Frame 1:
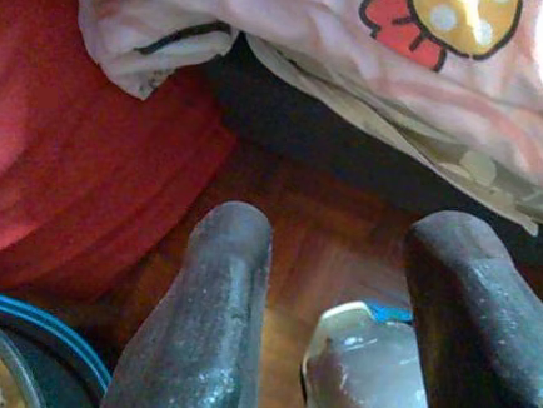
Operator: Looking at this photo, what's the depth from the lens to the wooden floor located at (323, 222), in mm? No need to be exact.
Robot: Its depth is about 676 mm.
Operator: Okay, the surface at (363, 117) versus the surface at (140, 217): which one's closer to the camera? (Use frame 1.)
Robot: The surface at (363, 117) is closer.
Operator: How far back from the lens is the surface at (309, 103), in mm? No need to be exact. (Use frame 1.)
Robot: That's 465 mm.
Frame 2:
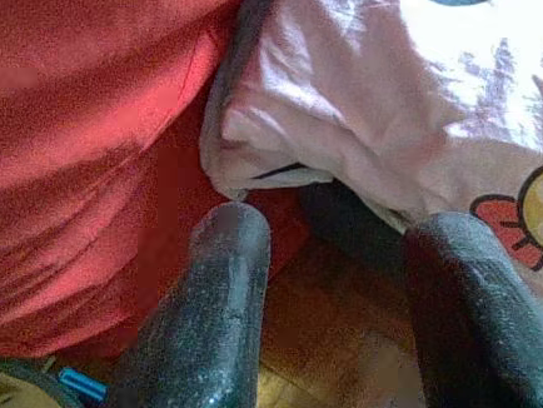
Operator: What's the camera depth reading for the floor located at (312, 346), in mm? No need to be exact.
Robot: I'd estimate 697 mm.
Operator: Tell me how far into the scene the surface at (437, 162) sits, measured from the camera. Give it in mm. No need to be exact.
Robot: 318 mm or so.
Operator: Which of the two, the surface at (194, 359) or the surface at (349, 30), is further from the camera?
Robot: That would be the surface at (349, 30).
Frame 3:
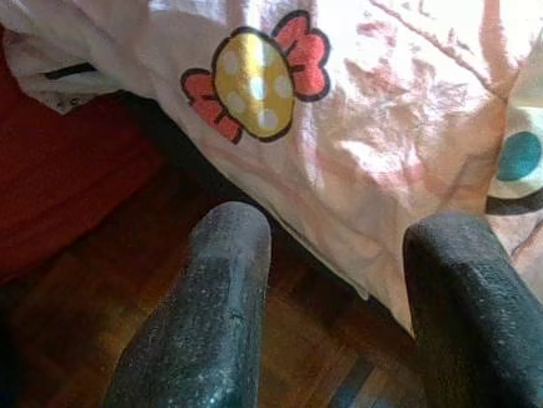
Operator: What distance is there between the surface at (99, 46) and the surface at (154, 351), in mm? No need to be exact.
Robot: Around 373 mm.
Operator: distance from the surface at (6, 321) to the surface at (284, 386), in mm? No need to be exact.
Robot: Somewhere around 423 mm.
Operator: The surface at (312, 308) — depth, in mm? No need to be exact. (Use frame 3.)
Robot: It's 703 mm away.
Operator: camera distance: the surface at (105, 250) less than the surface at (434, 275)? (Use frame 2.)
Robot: no
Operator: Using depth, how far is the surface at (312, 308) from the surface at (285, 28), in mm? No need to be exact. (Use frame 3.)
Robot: They're about 468 mm apart.
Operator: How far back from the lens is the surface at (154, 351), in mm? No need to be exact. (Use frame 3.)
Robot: 63 mm.
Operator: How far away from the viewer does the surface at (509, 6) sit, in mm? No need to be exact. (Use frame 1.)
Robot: Roughly 257 mm from the viewpoint.
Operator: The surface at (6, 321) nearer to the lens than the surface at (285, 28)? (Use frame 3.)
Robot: no
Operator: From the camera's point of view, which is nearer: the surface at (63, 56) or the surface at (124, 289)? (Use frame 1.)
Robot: The surface at (63, 56), by the look of it.
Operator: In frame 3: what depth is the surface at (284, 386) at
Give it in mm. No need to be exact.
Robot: It's 677 mm away.
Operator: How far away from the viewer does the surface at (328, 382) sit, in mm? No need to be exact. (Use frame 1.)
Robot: It's about 233 mm away.
